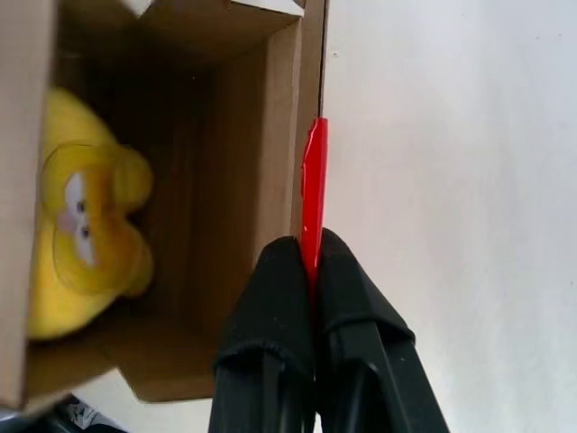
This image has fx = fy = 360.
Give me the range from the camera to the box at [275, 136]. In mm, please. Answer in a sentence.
From the viewpoint of this photo, the box at [275, 136] is 135 mm away.
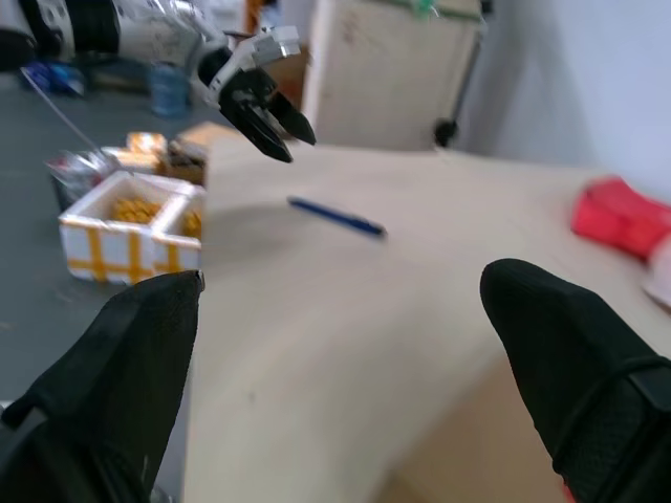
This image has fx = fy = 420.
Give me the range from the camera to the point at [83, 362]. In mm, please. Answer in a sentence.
From the viewpoint of this photo, the point at [83, 362] is 61 mm away.
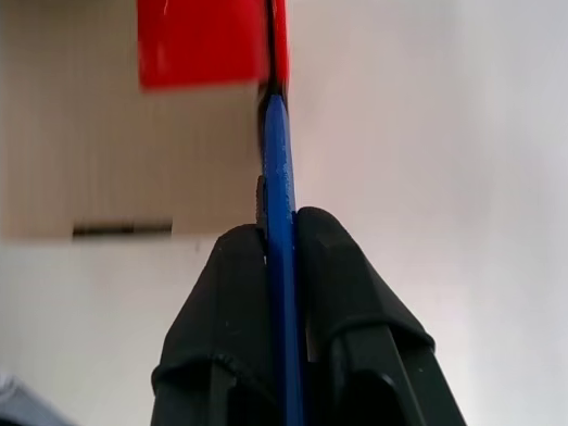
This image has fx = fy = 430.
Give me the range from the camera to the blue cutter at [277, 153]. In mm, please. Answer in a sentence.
From the viewpoint of this photo, the blue cutter at [277, 153] is 100 mm away.
